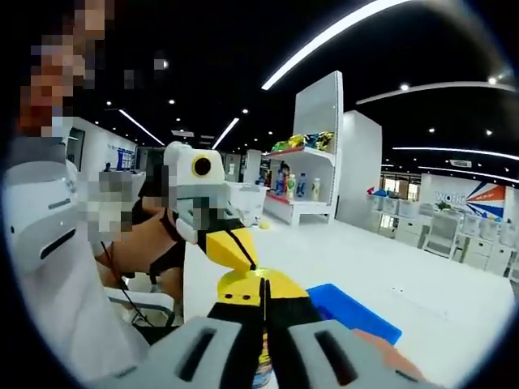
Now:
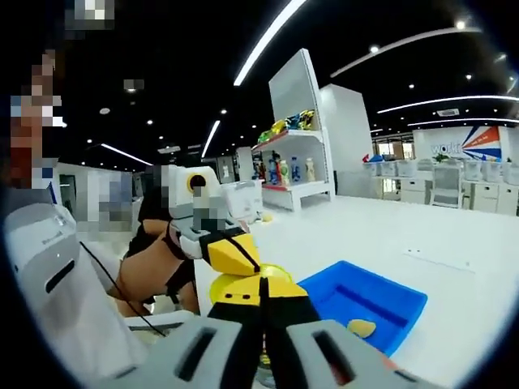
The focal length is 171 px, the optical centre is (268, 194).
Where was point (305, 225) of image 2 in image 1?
[299, 242]
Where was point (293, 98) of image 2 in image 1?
[317, 116]
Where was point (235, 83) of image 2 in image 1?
[263, 87]
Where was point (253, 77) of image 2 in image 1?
[282, 85]
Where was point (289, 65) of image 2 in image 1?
[321, 83]
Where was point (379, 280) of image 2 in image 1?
[361, 309]
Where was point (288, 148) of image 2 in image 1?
[300, 164]
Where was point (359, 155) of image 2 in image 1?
[365, 186]
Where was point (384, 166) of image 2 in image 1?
[387, 202]
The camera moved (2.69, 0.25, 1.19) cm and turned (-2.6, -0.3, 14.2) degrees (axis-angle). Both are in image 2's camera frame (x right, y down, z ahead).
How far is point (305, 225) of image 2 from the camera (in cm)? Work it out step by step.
Match in image 1: (299, 242)
Lens distortion: small
With the camera's turn undone = (299, 242) rotated by (2.6, 0.3, -14.2) degrees = (309, 225)
Disparity in x = 309 - 305 = 4 px, too small to triangulate
Estimated depth ≈ 82.1 cm
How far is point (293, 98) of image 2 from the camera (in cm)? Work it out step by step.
Match in image 1: (317, 116)
Lens distortion: too large to triangulate
Estimated depth ≈ 135.9 cm
